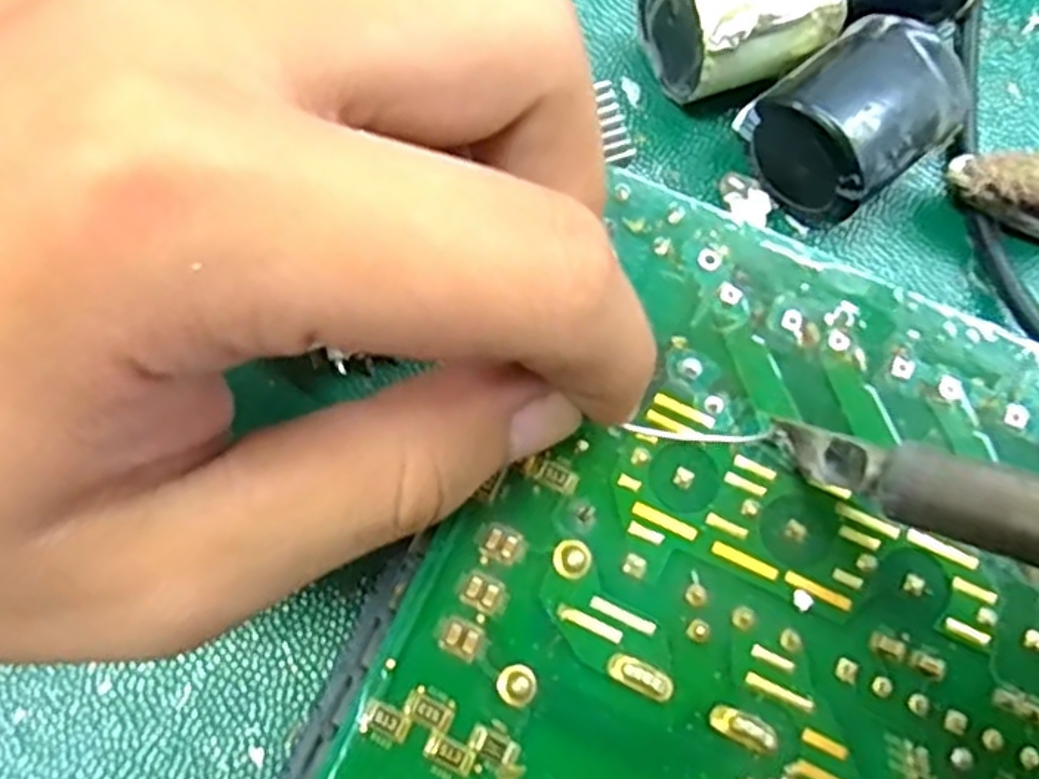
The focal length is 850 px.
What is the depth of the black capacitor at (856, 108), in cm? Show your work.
Endpoints: (761, 184), (951, 42)
Actual size ~ 4.8 cm
Size in the image = sqrt((951 - 761)**2 + (184 - 42)**2) = 237 px
Depth = focal length * actual size / size in the image = 850 * 4.8 / 237 = 17.2 cm
